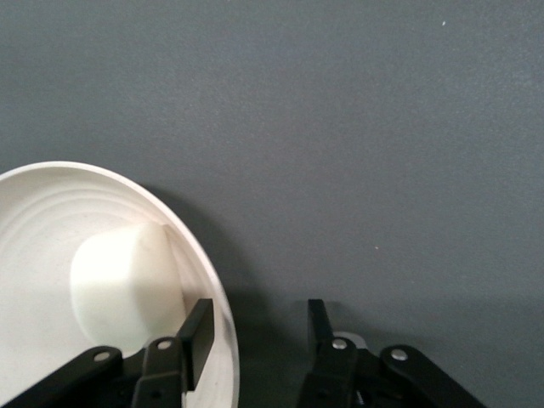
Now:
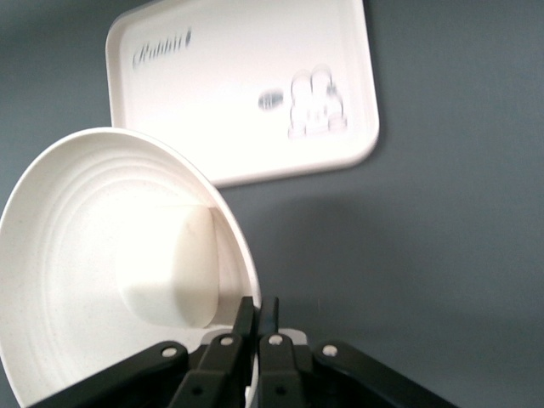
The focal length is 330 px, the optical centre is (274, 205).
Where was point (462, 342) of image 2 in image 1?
[482, 26]
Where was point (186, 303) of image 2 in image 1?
moved
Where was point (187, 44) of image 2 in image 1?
out of view
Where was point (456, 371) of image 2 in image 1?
[464, 82]
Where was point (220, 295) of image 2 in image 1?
moved
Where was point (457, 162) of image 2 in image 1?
out of view
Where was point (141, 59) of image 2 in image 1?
out of view
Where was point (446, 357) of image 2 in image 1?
[449, 57]
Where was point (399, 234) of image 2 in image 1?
out of view
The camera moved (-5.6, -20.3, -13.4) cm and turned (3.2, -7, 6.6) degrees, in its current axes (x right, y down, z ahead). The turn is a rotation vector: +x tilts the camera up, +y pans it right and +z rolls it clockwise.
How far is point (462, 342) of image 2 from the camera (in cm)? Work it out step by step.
Same point in image 1: (482, 26)
Lens distortion: small
Corrected for the turn = (482, 26) rotated by (-3.2, 7, -6.6) degrees = (512, 9)
Parallax in y = 9 - 342 = -333 px
Pixels from centre = 9 - 205 = -196 px
Depth = (focal length · move down - pixels from centre · move ahead) / parallax = (330 · (-20.3) - (-196) · (-13.4)) / (-333) = (-6699 - 2626.4) / (-333) = -9325.4 / (-333) = 28.0 cm
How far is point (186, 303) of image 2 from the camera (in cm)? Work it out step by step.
Same point in image 1: it moved, so can't triangulate
Depth ≈ 16.1 cm
